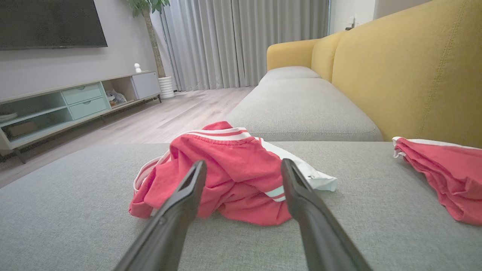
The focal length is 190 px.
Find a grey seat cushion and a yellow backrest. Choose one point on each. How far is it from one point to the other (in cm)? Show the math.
Grey seat cushion: at (293, 109), depth ≈ 67.9 cm
Yellow backrest: at (407, 63), depth ≈ 50.5 cm
Difference across the image ≈ 29.6 cm
Depth difference = 67.9 − 50.5 = 17.4 cm
Total distance = √(difference across the image² + depth difference²) = √(29.6² + 17.4²) = 34.3 cm
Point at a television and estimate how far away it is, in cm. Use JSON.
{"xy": [42, 23], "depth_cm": 164.2}
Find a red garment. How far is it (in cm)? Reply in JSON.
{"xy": [449, 162], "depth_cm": 22.5}
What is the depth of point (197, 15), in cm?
330.6
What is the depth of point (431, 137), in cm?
47.1
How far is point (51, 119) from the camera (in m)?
1.822
